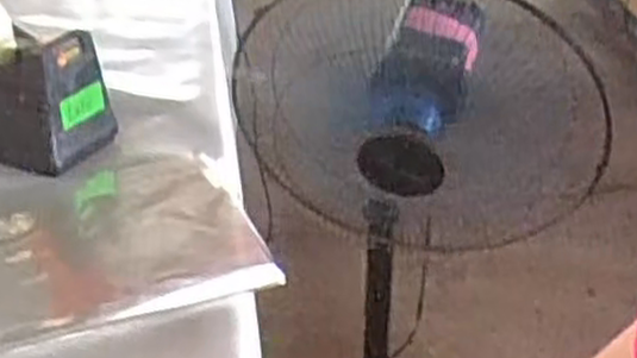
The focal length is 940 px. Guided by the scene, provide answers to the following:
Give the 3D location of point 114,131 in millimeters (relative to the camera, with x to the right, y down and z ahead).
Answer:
(-148, -34, 672)

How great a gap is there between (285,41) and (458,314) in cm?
87.5

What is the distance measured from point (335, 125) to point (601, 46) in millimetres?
1478

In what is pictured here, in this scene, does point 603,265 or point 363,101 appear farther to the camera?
point 603,265

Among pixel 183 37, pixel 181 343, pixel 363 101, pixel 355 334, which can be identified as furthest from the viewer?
pixel 355 334

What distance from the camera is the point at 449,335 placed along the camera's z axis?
1.642m

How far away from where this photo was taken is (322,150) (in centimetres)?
105.8

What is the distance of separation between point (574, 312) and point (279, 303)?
1.968ft

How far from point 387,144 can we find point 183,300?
0.485 metres

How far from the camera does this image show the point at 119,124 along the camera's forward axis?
68.8 cm

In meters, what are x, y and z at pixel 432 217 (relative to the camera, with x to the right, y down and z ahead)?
(0.127, 0.042, 1.056)

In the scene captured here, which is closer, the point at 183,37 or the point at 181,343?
the point at 181,343

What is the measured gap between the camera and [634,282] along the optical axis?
182.3cm

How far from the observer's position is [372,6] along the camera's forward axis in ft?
3.061

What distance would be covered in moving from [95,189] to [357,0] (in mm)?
399

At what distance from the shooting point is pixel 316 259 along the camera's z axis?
1448 millimetres

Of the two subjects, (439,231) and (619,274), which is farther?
(619,274)

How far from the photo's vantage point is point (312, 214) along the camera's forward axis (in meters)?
1.150

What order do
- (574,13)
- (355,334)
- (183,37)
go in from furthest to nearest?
(574,13) → (355,334) → (183,37)

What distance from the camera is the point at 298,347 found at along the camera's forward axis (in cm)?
154.0

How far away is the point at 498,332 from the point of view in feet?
5.513

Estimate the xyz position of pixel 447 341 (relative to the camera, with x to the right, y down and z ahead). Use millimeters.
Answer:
(221, 281, 1652)

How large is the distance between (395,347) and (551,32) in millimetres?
813
